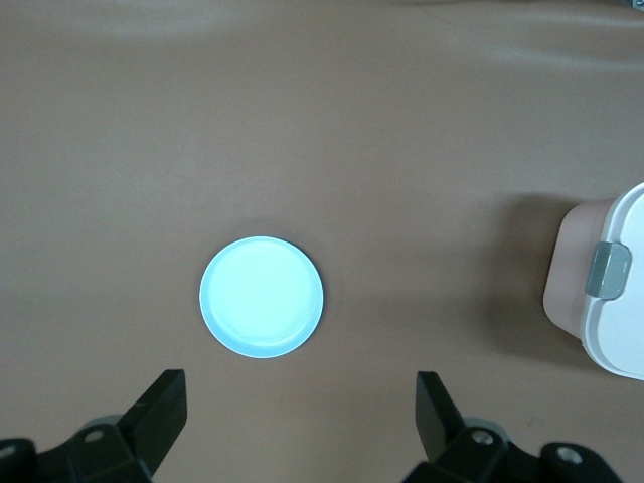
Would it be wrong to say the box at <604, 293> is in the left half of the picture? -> yes
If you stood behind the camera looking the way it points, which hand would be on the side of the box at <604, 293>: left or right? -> right
